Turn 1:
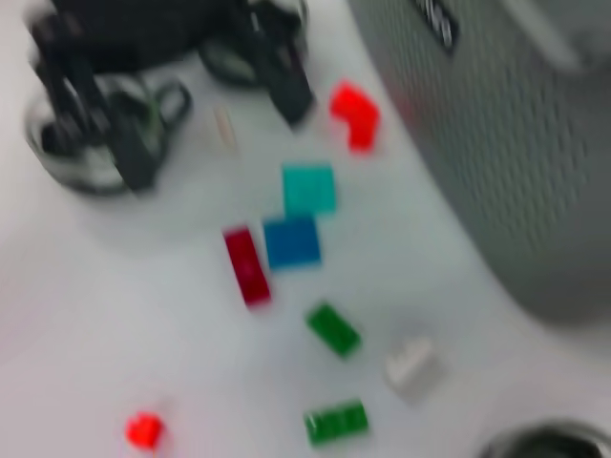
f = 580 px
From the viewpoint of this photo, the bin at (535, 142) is 0.262 meters away.
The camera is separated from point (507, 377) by 0.326 meters.
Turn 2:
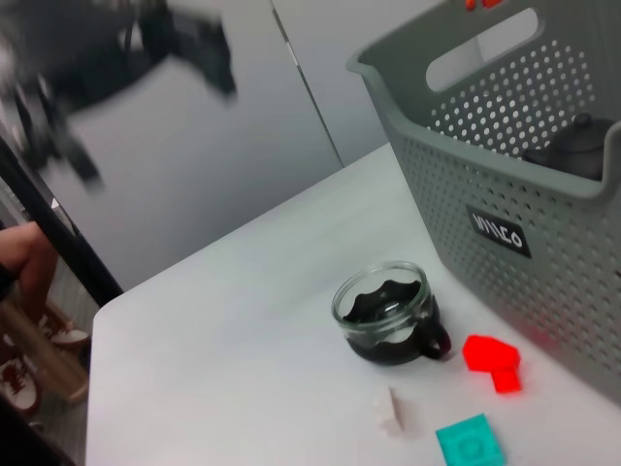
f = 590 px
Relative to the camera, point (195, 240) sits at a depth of 0.908 meters.
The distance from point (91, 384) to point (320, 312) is 0.259 meters.
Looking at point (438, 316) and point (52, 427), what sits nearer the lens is point (438, 316).
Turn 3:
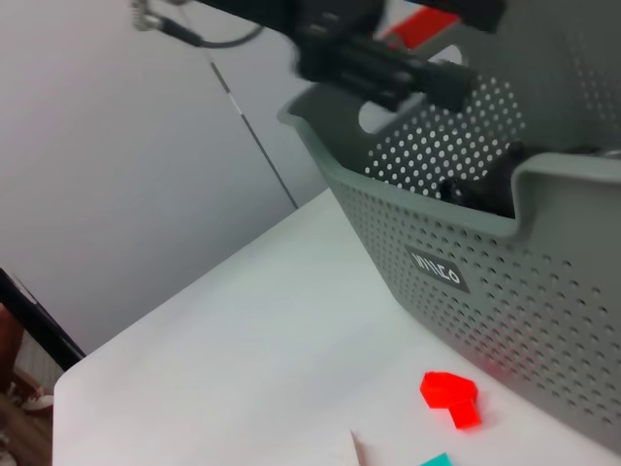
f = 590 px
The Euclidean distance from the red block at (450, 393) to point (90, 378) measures 0.461 meters.
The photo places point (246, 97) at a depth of 0.830 meters.
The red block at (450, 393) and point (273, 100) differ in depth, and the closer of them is the red block at (450, 393).
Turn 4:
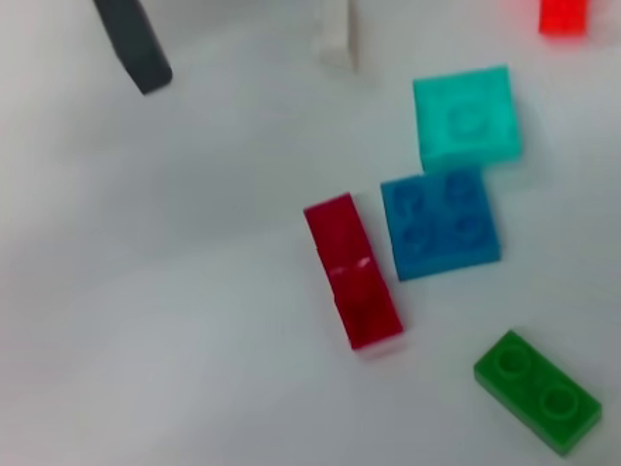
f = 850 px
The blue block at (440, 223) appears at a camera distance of 0.258 meters.
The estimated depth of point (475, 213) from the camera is 0.257 meters.
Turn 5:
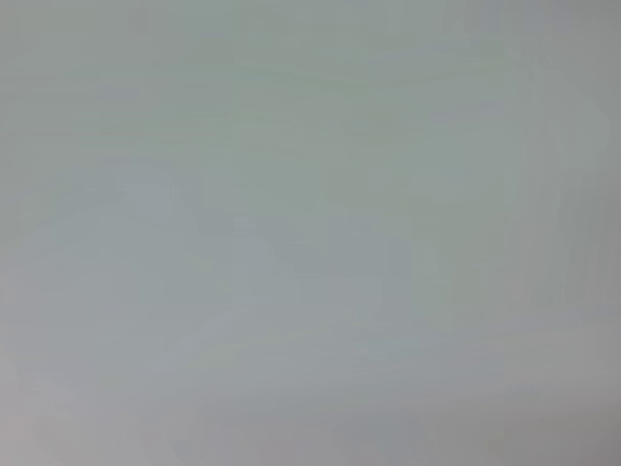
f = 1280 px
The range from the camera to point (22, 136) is 0.210 meters.
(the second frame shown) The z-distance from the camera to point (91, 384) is 0.608 meters.
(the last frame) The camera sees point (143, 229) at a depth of 0.210 meters.
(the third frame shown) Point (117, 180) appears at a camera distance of 0.820 meters.
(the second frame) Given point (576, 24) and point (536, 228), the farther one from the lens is point (576, 24).
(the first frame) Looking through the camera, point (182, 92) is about 0.395 meters away.
